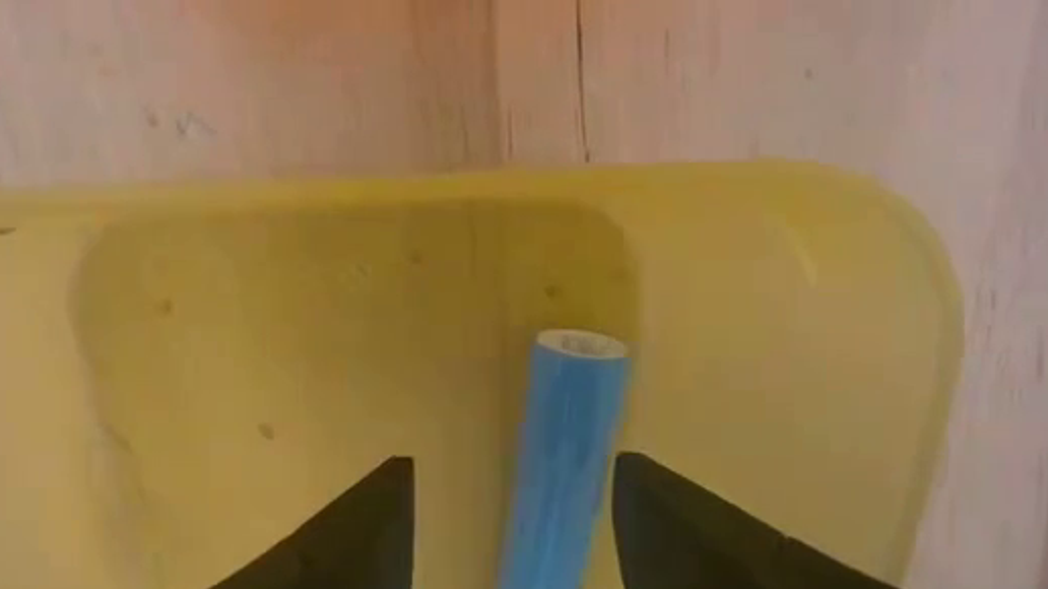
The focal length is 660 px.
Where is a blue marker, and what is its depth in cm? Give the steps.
Pixel: (553, 488)
Endpoints: (509, 526), (591, 539)
Apparent span = sqrt((591 - 509)**2 + (539 - 526)**2) = 83 px
True span ~ 1.6 cm
Depth = focal length * true span / apparent span = 660 * 1.6 / 83 = 12.7 cm
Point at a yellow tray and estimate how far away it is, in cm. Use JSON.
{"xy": [218, 386], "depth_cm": 13.3}
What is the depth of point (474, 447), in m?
0.139
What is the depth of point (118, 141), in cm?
11.8
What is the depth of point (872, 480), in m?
0.144
